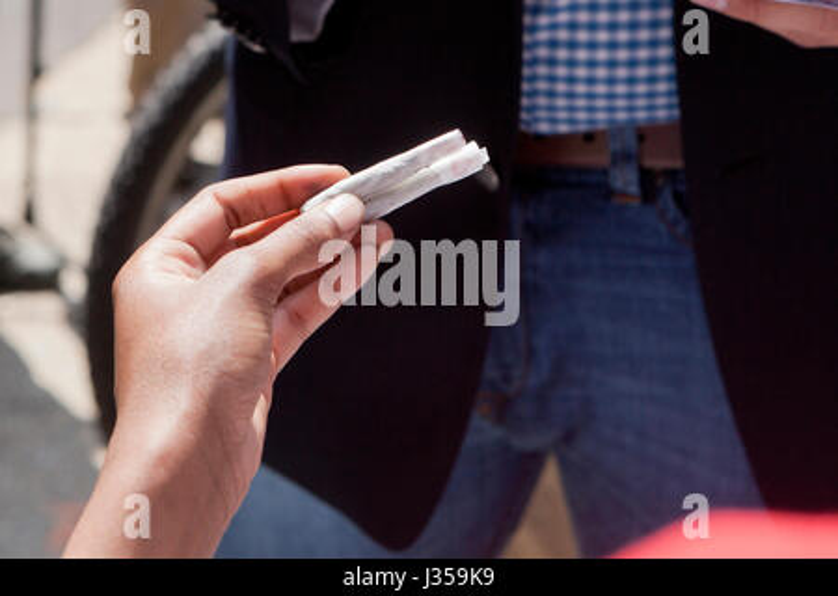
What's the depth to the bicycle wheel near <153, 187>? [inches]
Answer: The bicycle wheel near <153, 187> sits about 76.5 in away.
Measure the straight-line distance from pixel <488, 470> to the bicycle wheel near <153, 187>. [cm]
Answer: Looks like 65.5 cm.
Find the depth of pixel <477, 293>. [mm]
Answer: Around 1321 mm.
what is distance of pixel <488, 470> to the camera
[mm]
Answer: Somewhere near 1483 mm.
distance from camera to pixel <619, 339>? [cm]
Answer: It's 138.5 cm away.
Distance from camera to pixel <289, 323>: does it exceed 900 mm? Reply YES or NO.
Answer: YES
